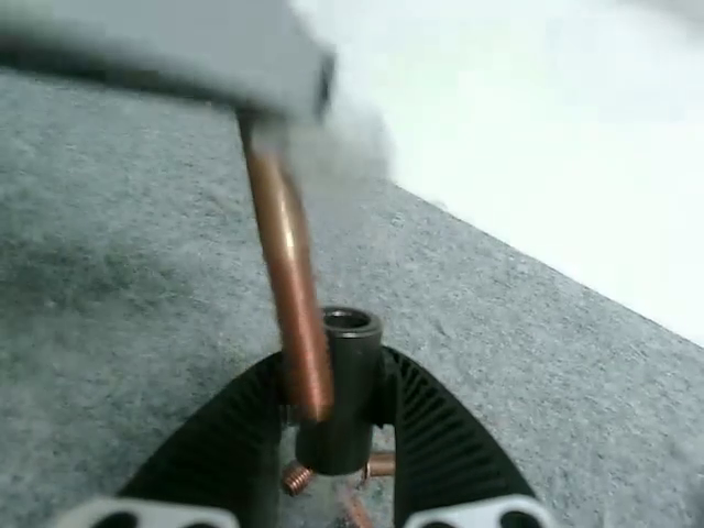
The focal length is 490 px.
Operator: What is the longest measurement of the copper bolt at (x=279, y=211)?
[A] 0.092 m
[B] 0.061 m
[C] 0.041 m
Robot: B
